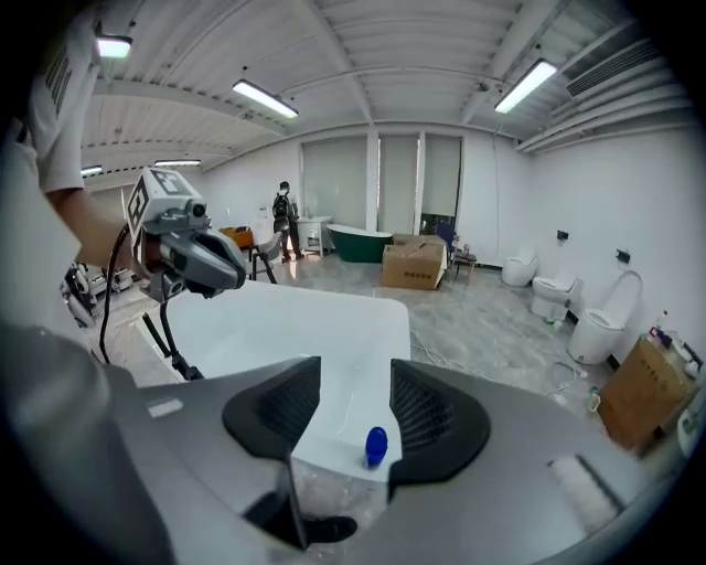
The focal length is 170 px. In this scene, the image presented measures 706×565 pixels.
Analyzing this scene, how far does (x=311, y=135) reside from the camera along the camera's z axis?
2.989 m

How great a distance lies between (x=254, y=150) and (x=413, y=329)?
530.6 cm

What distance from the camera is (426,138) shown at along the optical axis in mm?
2638

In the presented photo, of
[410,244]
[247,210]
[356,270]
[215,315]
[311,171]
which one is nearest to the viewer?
[215,315]

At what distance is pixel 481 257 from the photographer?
307.9cm

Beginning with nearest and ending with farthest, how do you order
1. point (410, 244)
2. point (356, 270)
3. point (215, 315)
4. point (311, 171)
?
point (215, 315), point (410, 244), point (356, 270), point (311, 171)

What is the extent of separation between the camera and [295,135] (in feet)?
9.508

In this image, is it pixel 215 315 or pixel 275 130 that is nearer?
pixel 215 315

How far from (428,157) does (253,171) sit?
428.7 cm

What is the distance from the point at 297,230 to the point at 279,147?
2193 mm

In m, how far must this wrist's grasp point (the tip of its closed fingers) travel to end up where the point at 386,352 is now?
0.604

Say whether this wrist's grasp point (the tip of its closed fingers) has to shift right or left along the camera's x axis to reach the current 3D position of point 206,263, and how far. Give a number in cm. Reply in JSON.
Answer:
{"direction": "left", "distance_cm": 16.3}

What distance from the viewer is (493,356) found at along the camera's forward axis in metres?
1.089

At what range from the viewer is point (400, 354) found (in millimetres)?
589

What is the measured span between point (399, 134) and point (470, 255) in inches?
106.99

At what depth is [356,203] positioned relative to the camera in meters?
3.492

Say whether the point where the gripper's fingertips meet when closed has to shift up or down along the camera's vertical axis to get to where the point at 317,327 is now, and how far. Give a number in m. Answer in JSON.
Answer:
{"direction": "down", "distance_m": 0.250}

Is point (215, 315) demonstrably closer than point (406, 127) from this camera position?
Yes

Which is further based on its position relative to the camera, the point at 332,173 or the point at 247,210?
the point at 247,210

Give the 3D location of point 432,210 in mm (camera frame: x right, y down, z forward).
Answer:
(1595, -1359, 3183)

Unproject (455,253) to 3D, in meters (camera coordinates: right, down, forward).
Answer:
(1.559, -0.346, 2.409)

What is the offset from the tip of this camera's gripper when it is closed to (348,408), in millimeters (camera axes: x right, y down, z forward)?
(-28, 490, 462)

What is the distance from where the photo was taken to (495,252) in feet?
9.618

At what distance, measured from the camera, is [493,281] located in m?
2.494

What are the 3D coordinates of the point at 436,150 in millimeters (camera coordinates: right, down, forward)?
(1591, -2493, 2687)

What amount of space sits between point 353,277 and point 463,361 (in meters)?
1.893

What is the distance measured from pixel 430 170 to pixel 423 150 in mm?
426
